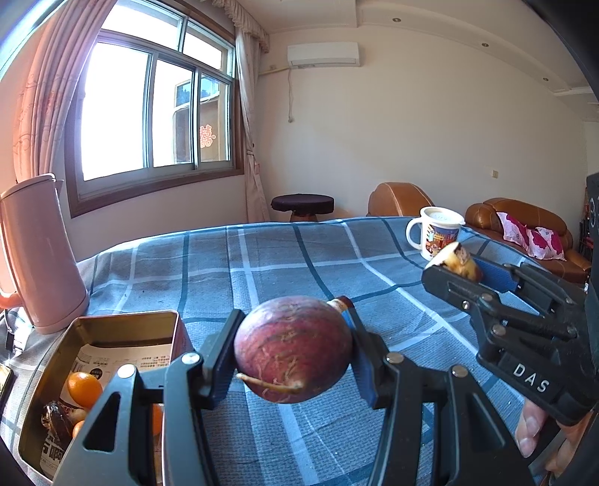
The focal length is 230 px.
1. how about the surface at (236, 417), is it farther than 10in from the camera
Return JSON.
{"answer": false}
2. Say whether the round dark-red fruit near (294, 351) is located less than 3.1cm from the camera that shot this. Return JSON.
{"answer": false}
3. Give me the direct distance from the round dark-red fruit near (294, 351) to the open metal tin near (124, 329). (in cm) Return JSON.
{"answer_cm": 22.8}
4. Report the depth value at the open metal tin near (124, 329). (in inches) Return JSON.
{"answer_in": 7.6}
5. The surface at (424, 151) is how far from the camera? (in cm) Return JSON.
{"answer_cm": 197.4}
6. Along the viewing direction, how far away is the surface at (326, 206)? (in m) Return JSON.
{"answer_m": 2.040}
